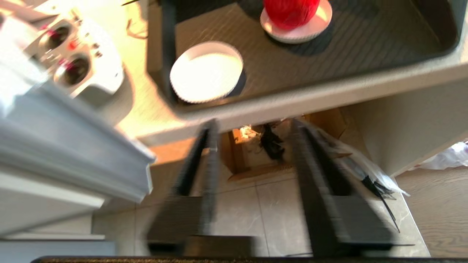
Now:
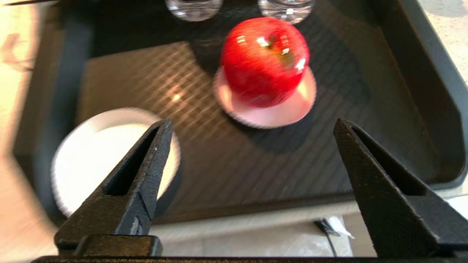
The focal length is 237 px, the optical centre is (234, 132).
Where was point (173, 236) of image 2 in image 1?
[246, 109]
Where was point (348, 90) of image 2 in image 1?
[360, 10]
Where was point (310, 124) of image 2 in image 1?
[331, 36]
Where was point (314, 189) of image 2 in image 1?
[338, 73]
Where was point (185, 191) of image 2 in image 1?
[249, 85]
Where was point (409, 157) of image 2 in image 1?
[412, 45]
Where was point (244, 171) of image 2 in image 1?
[287, 69]
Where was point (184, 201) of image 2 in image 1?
[249, 91]
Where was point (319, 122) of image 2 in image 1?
[338, 34]
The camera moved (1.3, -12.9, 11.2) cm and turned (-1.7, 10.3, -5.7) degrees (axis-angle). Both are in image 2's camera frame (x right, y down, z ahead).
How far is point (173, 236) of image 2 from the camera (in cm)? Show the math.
Match in image 1: (246, 109)
Lens distortion: small
Without the rotation = (246, 109) rotated by (1.7, -10.3, 5.7) degrees = (206, 101)
Parallax in y = 101 - 236 = -135 px
Pixels from centre = 101 - 132 = -31 px
Depth = (focal length * move down - pixels from centre * move ahead) / parallax = (237 * (-12.9) - (-31) * 11.2) / (-135) = (-3057.3 - (-347.2)) / (-135) = -2710.1 / (-135) = 20.1 cm
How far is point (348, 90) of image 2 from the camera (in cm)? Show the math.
Match in image 1: (360, 10)
Lens distortion: small
Without the rotation = (360, 10) rotated by (1.7, -10.3, 5.7) degrees = (322, 21)
Parallax in y = 21 - 90 = -69 px
Pixels from centre = 21 - 132 = -111 px
Depth = (focal length * move down - pixels from centre * move ahead) / parallax = (237 * (-12.9) - (-111) * 11.2) / (-69) = (-3057.3 - (-1243.2)) / (-69) = -1814.1 / (-69) = 26.3 cm
